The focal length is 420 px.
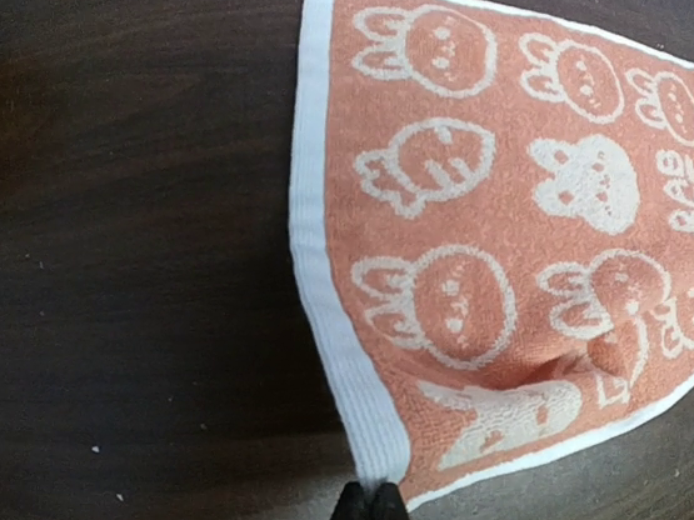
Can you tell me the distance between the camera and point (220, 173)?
159mm

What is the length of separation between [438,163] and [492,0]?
10.7 cm

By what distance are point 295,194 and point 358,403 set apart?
84mm

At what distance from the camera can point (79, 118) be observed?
156mm

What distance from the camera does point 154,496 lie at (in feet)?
0.458

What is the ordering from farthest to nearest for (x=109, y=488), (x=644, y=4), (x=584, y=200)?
(x=644, y=4)
(x=584, y=200)
(x=109, y=488)

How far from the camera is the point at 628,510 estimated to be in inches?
6.24

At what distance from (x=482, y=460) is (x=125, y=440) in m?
0.134

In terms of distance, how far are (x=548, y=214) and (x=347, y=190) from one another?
0.286ft

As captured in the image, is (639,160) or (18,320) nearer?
(18,320)

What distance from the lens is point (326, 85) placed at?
0.167m

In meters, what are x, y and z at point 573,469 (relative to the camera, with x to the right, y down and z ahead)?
(0.105, 0.096, 0.158)

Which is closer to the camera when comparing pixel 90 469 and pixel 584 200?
pixel 90 469

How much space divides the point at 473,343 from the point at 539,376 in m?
0.030

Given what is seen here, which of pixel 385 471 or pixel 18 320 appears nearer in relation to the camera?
pixel 385 471

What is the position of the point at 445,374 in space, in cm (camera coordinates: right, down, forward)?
(3.5, 4.1, 14.4)

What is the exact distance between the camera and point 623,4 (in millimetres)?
199

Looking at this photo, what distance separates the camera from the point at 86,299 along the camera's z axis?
0.147 meters

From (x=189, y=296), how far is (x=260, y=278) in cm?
2.9

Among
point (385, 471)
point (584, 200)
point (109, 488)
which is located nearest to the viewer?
point (385, 471)

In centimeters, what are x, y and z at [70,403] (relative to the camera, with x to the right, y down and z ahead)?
(-11.4, 5.7, 14.1)

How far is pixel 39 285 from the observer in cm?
14.5

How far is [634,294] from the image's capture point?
157 mm
